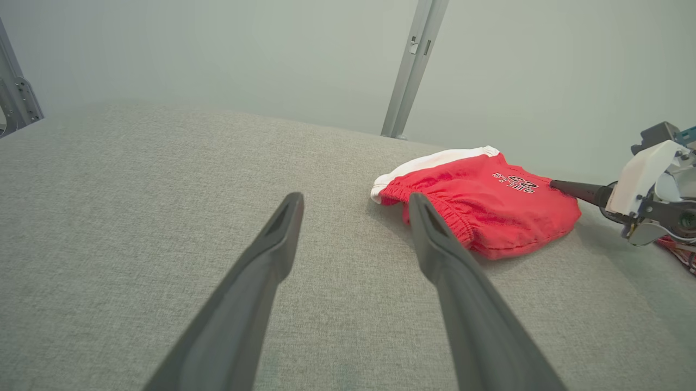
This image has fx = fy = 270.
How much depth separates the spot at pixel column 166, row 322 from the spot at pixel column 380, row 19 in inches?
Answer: About 17.8 inches further away.
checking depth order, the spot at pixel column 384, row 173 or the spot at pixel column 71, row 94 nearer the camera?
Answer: The spot at pixel column 384, row 173 sits closer.
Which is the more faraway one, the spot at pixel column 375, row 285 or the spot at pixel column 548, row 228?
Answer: The spot at pixel column 548, row 228 is more distant.
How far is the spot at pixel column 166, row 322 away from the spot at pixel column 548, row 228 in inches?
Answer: Close to 13.7 inches.
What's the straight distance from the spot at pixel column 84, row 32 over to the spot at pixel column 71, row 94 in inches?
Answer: Looks like 7.4 inches.
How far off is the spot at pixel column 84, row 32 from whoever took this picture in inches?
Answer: It's 23.6 inches away.
